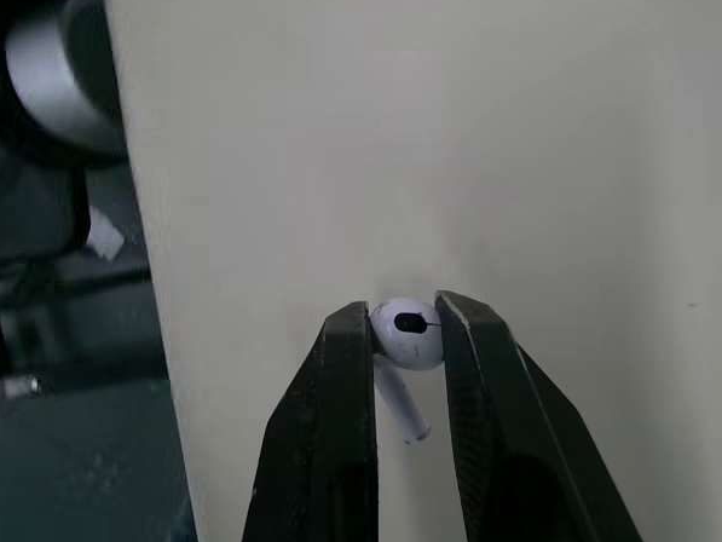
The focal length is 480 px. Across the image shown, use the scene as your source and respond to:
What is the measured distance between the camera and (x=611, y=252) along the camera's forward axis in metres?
0.12

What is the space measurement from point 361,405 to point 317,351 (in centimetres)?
1.5

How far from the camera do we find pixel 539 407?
6.5 cm

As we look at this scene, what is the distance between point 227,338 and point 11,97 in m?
0.20

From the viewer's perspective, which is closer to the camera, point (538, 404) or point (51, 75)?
point (538, 404)

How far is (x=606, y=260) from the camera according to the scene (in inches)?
4.87

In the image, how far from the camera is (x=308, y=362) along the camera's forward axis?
0.08 metres

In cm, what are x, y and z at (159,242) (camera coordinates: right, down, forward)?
(-6.0, -0.8, 14.0)

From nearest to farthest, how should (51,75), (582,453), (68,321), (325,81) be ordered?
(582,453)
(325,81)
(51,75)
(68,321)

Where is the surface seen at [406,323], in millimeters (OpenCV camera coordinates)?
(9, 10, 93)

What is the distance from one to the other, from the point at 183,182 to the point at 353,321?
0.08m

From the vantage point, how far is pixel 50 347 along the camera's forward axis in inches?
33.92

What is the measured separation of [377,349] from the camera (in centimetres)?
9.4

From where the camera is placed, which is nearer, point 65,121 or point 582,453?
point 582,453

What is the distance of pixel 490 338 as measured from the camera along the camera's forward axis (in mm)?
76

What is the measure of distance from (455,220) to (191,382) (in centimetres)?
9.1

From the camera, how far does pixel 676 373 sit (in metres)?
0.12

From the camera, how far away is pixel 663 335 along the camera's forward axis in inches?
4.90

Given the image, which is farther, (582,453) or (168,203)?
(168,203)

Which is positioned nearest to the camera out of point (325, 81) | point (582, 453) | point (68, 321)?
point (582, 453)

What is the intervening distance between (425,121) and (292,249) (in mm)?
50

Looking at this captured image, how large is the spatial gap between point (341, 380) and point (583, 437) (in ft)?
0.11

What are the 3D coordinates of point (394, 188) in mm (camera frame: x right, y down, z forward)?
(9, -22, 128)
